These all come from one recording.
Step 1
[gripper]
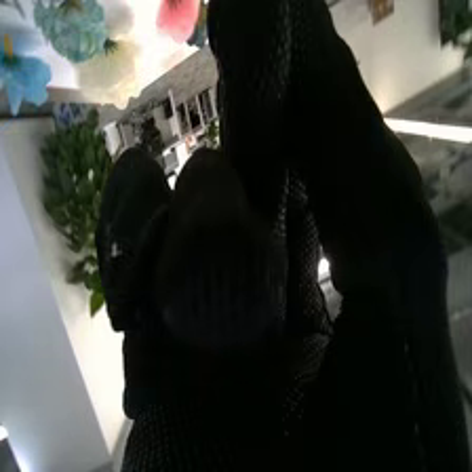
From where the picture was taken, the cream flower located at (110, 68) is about 23.7 centimetres away.
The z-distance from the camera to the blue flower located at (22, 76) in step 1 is 19.0 centimetres.
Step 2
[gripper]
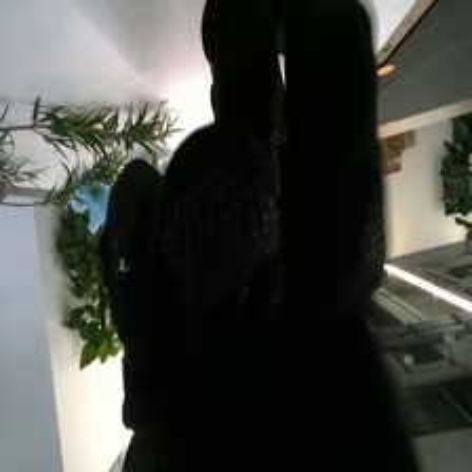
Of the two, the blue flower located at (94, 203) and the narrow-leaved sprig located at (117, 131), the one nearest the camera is the narrow-leaved sprig.
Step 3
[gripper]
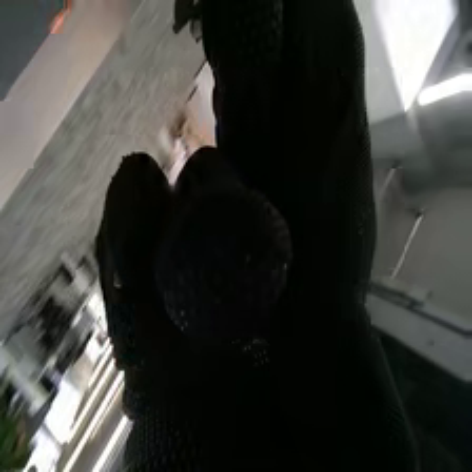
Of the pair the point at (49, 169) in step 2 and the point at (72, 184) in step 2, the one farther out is the point at (49, 169) in step 2.
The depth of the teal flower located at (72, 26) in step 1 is 16.7 centimetres.
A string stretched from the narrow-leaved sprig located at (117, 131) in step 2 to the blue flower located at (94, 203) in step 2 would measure 10.7 centimetres.
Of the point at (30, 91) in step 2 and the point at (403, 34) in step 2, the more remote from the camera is the point at (403, 34) in step 2.
